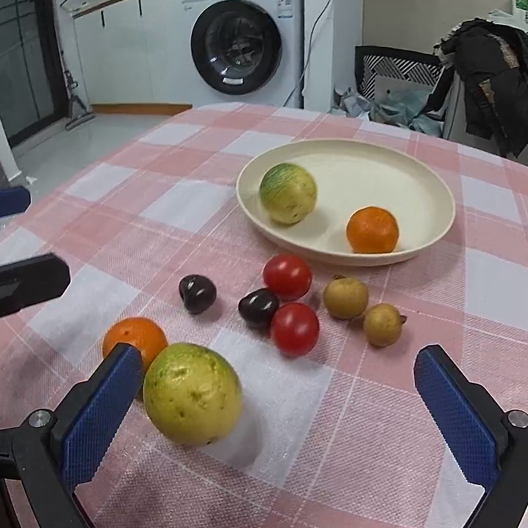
the mottled green fruit @ x=287, y=193 - width	45 mm
the mottled green fruit @ x=287, y=193 depth (from camera)	239 mm
nearer item, the desk @ x=505, y=294 vs the shallow cream oval plate @ x=371, y=165	The desk
